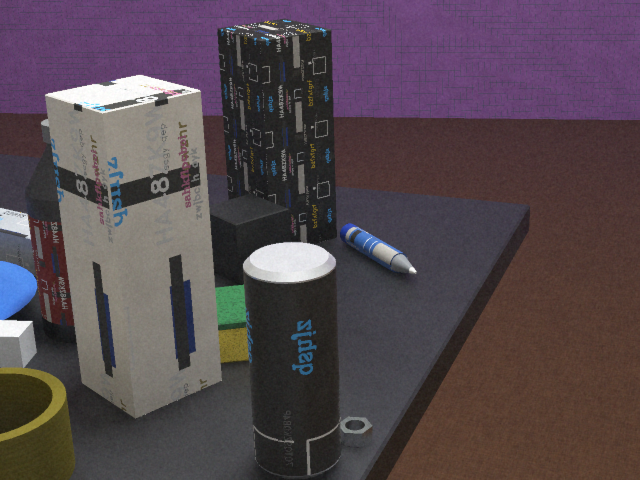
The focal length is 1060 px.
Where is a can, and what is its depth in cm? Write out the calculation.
Pixel: (293, 358)
Edge pixels: (249, 361), (338, 359)
Span in pixels = √((338 − 249)² + (361 − 359)²) = 89 px
Physical span ≈ 5.1 cm
Distance = focal length × physical span ÷ span in pixels = 1060 × 5.1 ÷ 89 = 60.7 cm
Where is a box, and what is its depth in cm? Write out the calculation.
Pixel: (281, 120)
Edge pixels: (274, 20), (279, 204)
Span in pixels = √((279 − 274)² + (204 − 20)²) = 184 px
Physical span ≈ 16.6 cm
Distance = focal length × physical span ÷ span in pixels = 1060 × 16.6 ÷ 184 = 95.6 cm
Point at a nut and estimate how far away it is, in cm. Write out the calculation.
Pixel: (356, 432)
Edge pixels: (341, 432), (372, 432)
Span in pixels = 372 − 341 = 31 px
Physical span ≈ 2.0 cm
Distance = focal length × physical span ÷ span in pixels = 1060 × 2.0 ÷ 31 = 68.4 cm
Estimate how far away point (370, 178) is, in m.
3.387
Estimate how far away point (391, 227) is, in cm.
101.7
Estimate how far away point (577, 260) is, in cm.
271.4
